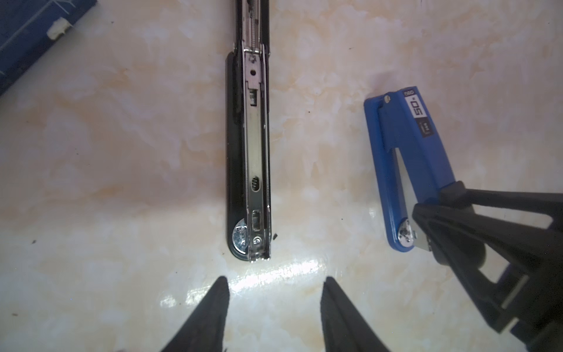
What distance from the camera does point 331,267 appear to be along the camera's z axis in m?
0.191

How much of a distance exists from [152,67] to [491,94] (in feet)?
1.199

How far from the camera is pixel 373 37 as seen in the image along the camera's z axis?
0.190 meters

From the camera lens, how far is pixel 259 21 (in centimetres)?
13.4

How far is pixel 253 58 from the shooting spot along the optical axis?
13.4cm

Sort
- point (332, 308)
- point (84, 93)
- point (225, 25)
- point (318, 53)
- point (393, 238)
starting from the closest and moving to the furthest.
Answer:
point (332, 308), point (84, 93), point (225, 25), point (318, 53), point (393, 238)

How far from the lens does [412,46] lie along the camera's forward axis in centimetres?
20.3

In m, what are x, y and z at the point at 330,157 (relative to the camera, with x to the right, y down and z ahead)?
(0.053, -0.016, 0.184)

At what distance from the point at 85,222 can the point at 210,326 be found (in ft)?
0.419

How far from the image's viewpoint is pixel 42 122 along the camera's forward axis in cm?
12.6

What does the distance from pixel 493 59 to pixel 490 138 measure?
88 millimetres

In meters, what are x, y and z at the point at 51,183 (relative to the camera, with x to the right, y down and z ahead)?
(-0.146, 0.005, 0.129)

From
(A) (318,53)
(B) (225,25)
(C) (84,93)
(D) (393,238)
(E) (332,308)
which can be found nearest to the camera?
(E) (332,308)

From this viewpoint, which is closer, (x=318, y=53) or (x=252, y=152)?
(x=252, y=152)

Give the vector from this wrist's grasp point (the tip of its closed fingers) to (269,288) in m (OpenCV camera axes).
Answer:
(-0.003, 0.043, 0.080)

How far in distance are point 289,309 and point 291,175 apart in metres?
0.115

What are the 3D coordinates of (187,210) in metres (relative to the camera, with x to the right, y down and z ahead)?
(-0.067, 0.025, 0.153)

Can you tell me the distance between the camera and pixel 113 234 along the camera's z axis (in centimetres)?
14.0

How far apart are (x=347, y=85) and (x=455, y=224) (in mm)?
134

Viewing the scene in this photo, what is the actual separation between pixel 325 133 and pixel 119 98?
0.161m

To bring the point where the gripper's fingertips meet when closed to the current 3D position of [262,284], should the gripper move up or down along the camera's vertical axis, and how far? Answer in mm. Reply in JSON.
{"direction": "down", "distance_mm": 39}

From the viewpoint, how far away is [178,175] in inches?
5.89

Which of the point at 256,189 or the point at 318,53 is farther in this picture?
the point at 318,53

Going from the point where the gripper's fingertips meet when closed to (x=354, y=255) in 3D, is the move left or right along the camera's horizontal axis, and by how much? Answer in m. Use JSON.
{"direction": "right", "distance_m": 0.082}

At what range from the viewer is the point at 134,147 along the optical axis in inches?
5.55

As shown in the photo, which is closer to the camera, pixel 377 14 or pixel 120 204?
pixel 120 204

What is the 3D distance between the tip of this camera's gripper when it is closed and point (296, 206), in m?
0.089
